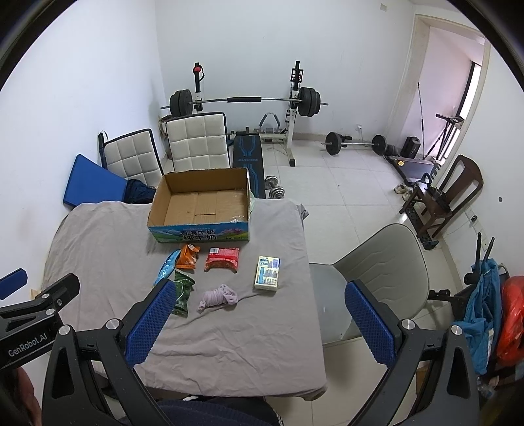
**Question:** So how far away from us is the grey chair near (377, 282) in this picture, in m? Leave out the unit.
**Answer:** 0.692

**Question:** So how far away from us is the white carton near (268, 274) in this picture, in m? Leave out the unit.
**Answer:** 0.577

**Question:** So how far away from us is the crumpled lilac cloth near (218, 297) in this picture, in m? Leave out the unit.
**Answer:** 0.531

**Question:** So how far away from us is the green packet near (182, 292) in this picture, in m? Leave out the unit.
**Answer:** 0.529

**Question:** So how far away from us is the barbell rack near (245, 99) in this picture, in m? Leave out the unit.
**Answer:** 1.730

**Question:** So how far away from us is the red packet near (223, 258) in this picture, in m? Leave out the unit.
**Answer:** 0.621

